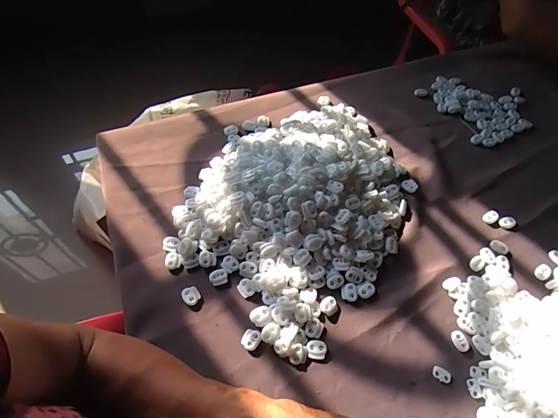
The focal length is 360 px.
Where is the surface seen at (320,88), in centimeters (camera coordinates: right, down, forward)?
(7.3, -21.3, 63.1)

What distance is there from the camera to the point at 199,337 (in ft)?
1.330

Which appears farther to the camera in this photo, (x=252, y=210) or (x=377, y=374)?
(x=252, y=210)

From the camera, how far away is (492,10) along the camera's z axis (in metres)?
0.731

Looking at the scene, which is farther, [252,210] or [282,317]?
[252,210]

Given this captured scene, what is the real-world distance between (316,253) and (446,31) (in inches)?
26.61

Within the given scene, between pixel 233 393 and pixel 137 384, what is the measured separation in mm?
85

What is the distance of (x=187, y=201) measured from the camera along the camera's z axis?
49.2cm

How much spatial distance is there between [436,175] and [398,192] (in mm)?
79

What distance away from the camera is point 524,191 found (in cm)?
52.3

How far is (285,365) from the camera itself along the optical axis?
391 mm

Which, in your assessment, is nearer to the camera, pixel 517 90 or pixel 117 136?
pixel 117 136

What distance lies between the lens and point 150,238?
466mm

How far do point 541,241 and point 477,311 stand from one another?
0.159m

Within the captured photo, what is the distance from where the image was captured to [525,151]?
563mm

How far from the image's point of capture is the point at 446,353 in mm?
403

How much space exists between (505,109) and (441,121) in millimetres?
118

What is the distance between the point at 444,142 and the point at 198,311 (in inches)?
17.79

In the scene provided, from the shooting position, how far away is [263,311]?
0.411m

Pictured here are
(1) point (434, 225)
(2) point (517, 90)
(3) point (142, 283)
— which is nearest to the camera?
(3) point (142, 283)

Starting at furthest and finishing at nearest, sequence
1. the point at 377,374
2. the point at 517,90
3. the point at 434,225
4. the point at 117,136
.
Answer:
1. the point at 517,90
2. the point at 117,136
3. the point at 434,225
4. the point at 377,374

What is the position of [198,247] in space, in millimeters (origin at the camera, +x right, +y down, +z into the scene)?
(-103, 50, 457)

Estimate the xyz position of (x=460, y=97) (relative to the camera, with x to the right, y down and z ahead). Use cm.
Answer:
(31.2, -19.2, 61.4)
